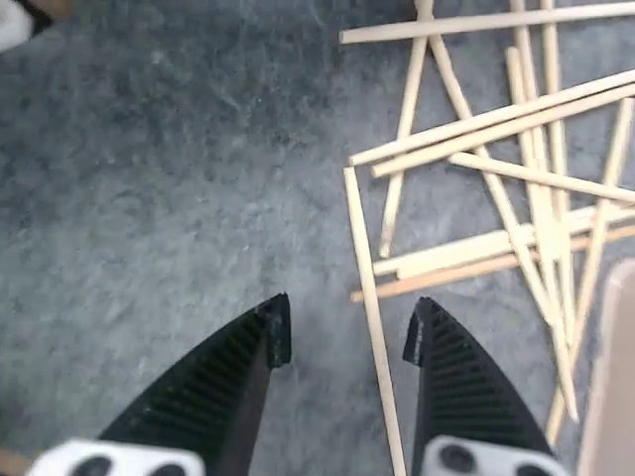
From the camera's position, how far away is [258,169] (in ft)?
0.588

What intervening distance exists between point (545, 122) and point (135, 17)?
18.2 cm

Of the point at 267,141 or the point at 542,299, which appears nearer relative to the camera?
the point at 267,141

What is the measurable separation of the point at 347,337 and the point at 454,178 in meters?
0.090

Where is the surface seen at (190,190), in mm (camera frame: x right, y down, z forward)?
(-52, -18, 172)

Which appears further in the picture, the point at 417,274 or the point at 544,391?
the point at 544,391

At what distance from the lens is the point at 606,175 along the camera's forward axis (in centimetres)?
23.5

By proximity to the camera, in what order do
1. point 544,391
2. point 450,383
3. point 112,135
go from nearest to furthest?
point 450,383 < point 112,135 < point 544,391

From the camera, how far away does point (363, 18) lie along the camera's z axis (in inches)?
7.32

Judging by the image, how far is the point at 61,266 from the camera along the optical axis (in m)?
0.161

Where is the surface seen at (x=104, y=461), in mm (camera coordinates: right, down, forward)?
(-35, 35, 71)

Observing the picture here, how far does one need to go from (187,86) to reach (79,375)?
0.115m

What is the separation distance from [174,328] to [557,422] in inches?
8.28

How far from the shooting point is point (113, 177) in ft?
0.532

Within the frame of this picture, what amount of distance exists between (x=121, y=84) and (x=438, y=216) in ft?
0.465

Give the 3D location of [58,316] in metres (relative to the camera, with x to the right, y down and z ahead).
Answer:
(-0.098, 0.029, 0.163)

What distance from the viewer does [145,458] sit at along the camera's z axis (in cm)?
7.1

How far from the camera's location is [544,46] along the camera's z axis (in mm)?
217

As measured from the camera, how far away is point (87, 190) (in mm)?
160

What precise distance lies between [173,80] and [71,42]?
0.111ft

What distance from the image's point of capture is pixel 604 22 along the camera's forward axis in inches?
8.95

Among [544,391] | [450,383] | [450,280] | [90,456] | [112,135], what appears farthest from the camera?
[544,391]

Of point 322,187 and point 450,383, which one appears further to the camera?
point 322,187
